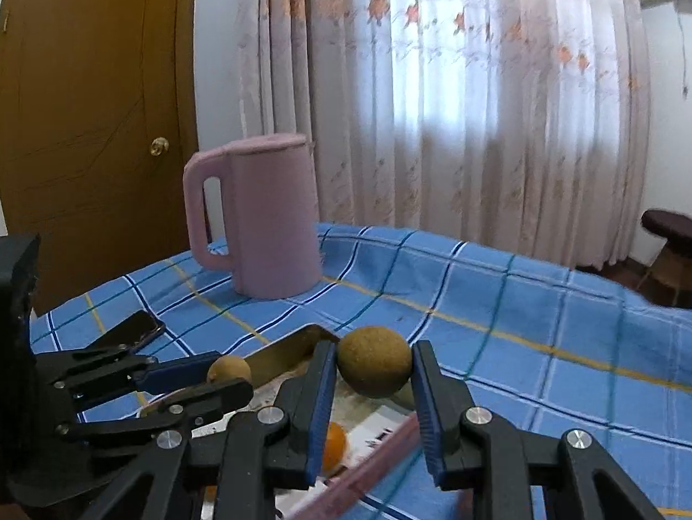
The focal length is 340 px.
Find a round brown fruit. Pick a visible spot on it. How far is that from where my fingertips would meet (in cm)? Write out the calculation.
Where the fingertips would meet: pixel (373, 356), depth ~ 12.9 cm
Round brown fruit: pixel (374, 362), depth ~ 10.7 cm
Ahead = object depth - fingertip depth = 10.7 - 12.9 = -2.2 cm
Right of the fingertips ~ 0.0 cm
Down from the fingertips ~ -0.4 cm
Distance = sqrt(ahead**2 + right**2 + down**2) = sqrt((-2.2)**2 + 0.0**2 + (-0.4)**2) = 2.2 cm
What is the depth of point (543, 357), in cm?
32.4
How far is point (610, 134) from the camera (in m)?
1.51
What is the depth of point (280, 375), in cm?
32.1
